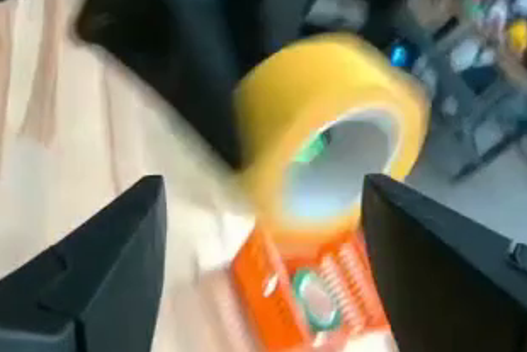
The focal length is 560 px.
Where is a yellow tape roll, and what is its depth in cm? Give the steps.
Pixel: (332, 111)
Edges: (253, 202), (385, 62)
Span in pixels = sqrt((385 - 253)^2 + (202 - 62)^2) = 192 px
Real span: about 5.5 cm
Depth = focal length * real span / span in pixels = 560 * 5.5 / 192 = 16.0 cm
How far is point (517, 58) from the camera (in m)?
3.294
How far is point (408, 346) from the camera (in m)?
0.088
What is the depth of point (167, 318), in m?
0.415
